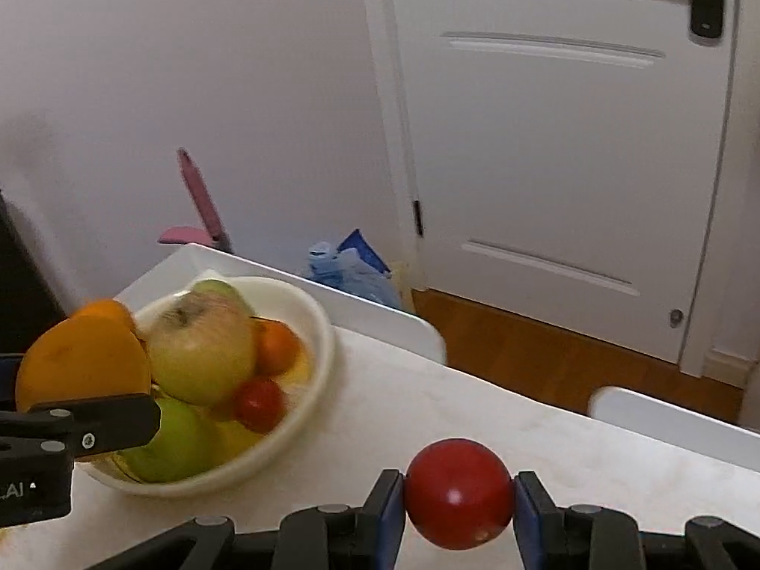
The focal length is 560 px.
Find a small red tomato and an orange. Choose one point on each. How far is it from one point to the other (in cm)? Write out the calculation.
Small red tomato: pixel (459, 505), depth ≈ 13.3 cm
Orange: pixel (82, 359), depth ≈ 16.8 cm
Gap in the image plane ≈ 13.8 cm
Depth gap = 16.8 - 13.3 = 3.5 cm
Straight-line distance = sqrt(gap in the image plane^2 + depth gap^2) = sqrt(13.8^2 + 3.5^2) = 14.2 cm
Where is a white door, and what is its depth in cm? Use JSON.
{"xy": [566, 116], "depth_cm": 109.6}
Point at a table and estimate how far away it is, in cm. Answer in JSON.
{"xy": [597, 446], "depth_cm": 31.7}
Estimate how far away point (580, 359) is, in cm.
144.2
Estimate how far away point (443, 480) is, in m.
0.14
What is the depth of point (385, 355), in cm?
38.4
